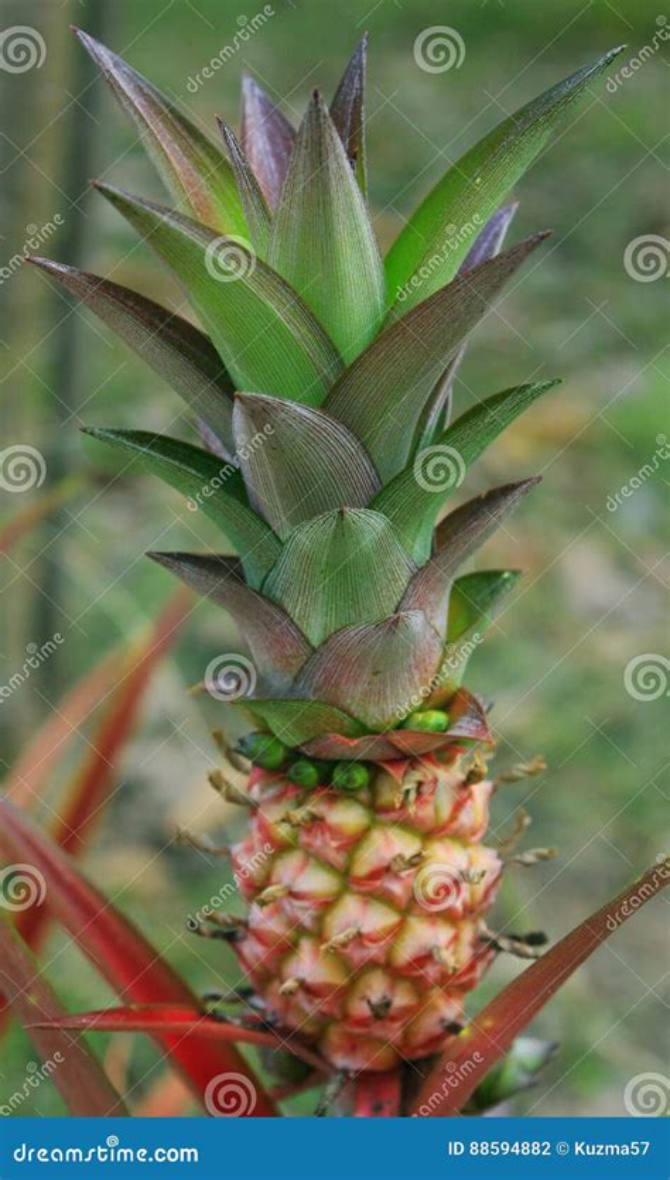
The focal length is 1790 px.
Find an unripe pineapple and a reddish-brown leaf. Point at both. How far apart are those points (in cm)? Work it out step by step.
Unripe pineapple: at (339, 536), depth: about 43.2 cm
Reddish-brown leaf: at (177, 1023), depth: about 44.5 cm
Difference in the image plane: about 12.7 cm
Depth difference = 44.5 - 43.2 = 1.3 cm
Straight-line distance = sqrt(difference in the image plane^2 + depth difference^2) = sqrt(12.7^2 + 1.3^2) = 12.8 cm
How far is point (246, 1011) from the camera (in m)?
0.474
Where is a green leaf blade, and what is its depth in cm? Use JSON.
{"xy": [477, 191], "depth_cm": 42.2}
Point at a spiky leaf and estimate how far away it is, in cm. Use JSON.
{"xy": [328, 238], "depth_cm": 41.9}
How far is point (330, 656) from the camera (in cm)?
44.5
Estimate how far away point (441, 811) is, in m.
0.455
